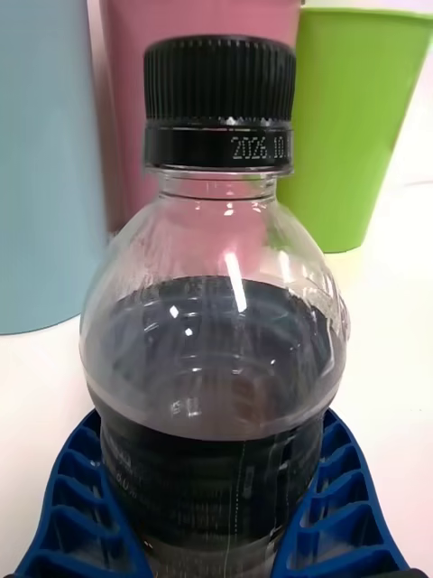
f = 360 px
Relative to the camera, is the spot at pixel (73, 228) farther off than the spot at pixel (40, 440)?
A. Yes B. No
A
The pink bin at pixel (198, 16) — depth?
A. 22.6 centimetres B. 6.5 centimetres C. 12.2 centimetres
A
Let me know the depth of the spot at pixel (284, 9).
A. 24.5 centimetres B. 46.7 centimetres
A
